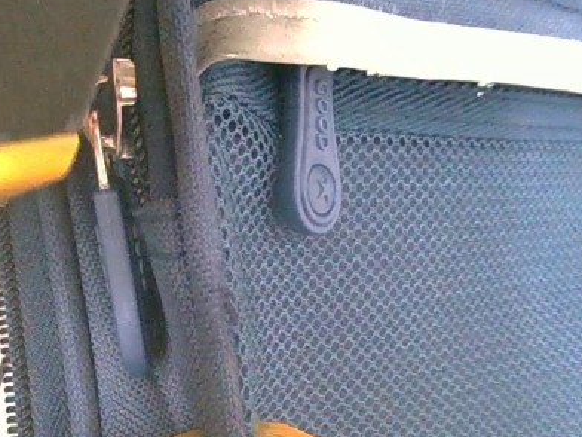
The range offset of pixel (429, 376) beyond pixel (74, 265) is 4 centimetres.
